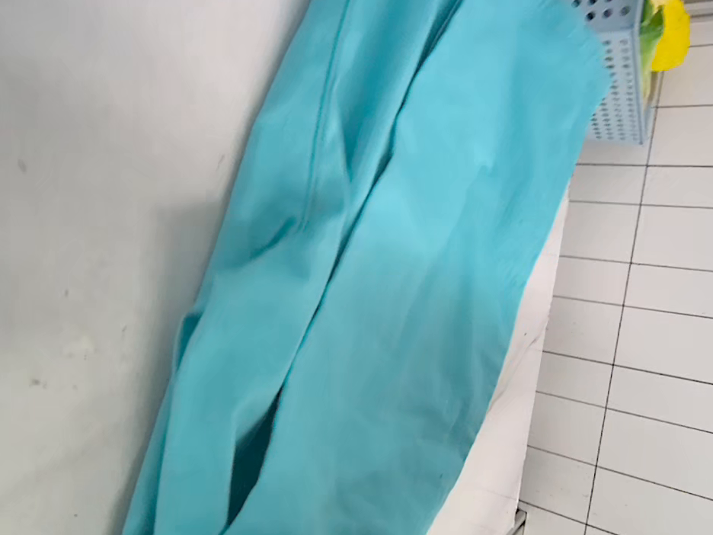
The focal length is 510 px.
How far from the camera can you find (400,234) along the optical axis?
26.4 centimetres

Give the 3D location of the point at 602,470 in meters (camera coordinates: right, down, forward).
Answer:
(0.356, 0.276, 0.711)

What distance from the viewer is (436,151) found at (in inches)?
11.13

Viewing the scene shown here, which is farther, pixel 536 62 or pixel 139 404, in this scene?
pixel 536 62

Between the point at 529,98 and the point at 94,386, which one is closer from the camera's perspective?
the point at 94,386

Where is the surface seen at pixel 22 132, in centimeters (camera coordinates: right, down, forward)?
(-8.5, -3.1, 13.6)

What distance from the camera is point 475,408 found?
0.350 m

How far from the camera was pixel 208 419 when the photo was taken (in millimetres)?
178

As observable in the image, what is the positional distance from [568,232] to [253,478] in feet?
2.248

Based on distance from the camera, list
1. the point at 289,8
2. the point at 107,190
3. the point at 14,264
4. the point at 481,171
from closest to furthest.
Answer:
the point at 14,264
the point at 107,190
the point at 289,8
the point at 481,171

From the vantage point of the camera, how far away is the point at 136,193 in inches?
6.51

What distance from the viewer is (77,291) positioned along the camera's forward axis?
151 millimetres

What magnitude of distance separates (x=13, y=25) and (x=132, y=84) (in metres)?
0.033

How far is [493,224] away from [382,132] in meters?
0.156

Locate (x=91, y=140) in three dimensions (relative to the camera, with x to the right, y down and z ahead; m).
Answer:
(-0.075, -0.033, 0.152)

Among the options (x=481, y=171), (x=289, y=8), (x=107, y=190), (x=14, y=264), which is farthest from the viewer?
(x=481, y=171)

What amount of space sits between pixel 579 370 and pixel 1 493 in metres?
0.746

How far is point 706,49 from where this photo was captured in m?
0.719

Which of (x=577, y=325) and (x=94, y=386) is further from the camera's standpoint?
(x=577, y=325)

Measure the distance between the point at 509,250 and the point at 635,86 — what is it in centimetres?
33.6

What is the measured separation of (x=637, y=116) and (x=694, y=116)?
14.0cm

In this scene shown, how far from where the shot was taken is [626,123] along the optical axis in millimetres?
667

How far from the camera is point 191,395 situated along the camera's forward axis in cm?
17.6
